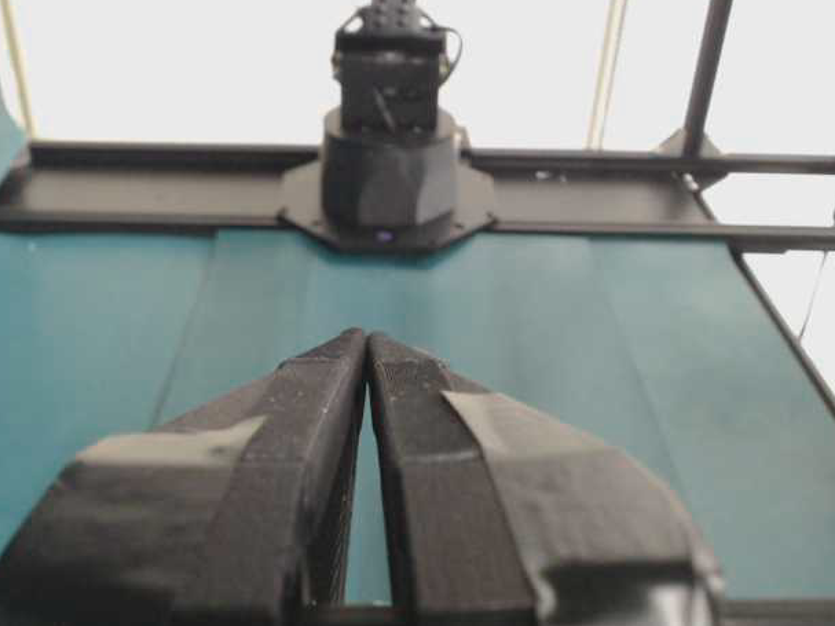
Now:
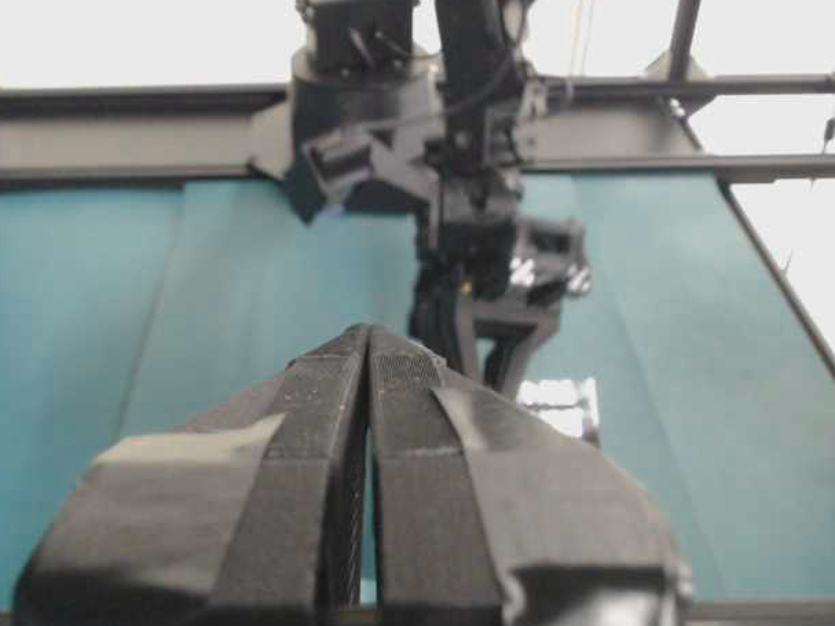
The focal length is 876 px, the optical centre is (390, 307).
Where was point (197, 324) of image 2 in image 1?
[224, 358]
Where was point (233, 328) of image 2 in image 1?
[258, 363]
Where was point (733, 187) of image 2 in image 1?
[745, 256]
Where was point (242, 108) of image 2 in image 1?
[275, 166]
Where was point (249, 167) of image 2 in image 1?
[280, 218]
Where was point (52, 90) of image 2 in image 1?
[94, 143]
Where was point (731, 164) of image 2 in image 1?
[743, 233]
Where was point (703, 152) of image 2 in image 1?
[716, 222]
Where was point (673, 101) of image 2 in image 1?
[687, 176]
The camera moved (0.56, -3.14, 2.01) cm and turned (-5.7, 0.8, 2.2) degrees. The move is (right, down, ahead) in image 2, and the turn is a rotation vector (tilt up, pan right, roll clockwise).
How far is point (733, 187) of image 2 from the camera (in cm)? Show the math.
Match in image 1: (745, 256)
Lens distortion: small
With the camera's turn undone = (745, 256) rotated by (5.7, -0.8, -2.2) degrees = (731, 155)
Disparity in y = 155 − 187 = -32 px
Pixels from centre = 155 − 307 = -152 px
Depth = (focal length × move down − pixels from centre × move ahead) ÷ disparity = (876 × (-3.14) − (-152) × 2.01) ÷ (-32) = (-2750.64 − (-305.52)) ÷ (-32) = -2445.12 ÷ (-32) = 76.4 cm
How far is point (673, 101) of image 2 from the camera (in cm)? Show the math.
Match in image 1: (687, 176)
Lens distortion: small
With the camera's turn undone = (687, 176) rotated by (5.7, -0.8, -2.2) degrees = (672, 75)
Disparity in y = 75 − 101 = -26 px
Pixels from centre = 75 − 307 = -232 px
Depth = (focal length × move down − pixels from centre × move ahead) ÷ disparity = (876 × (-3.14) − (-232) × 2.01) ÷ (-26) = (-2750.64 − (-466.32)) ÷ (-26) = -2284.32 ÷ (-26) = 87.9 cm
